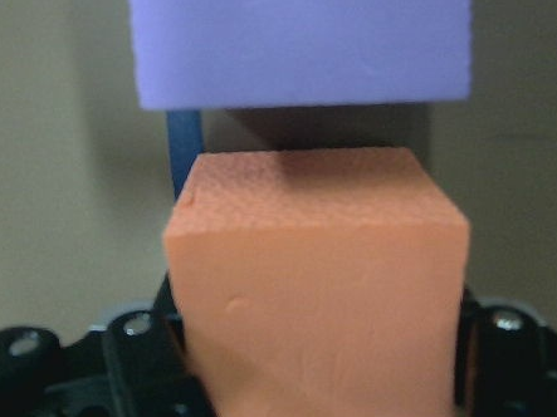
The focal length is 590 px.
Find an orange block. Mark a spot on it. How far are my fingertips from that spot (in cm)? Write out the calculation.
Where the fingertips would meet: at (306, 269), depth ≈ 15.9 cm
Orange block: at (317, 260), depth ≈ 11.0 cm
Ahead = object depth − fingertip depth = 11.0 − 15.9 = -4.9 cm
Right of the fingertips ≈ -0.2 cm
Down from the fingertips ≈ -1.4 cm
Straight-line distance = √(ahead² + right² + down²) = √((-4.9)² + (-0.2)² + (-1.4)²) = 5.1 cm
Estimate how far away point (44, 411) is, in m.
0.092
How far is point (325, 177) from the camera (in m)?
0.137
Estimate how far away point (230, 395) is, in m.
0.117
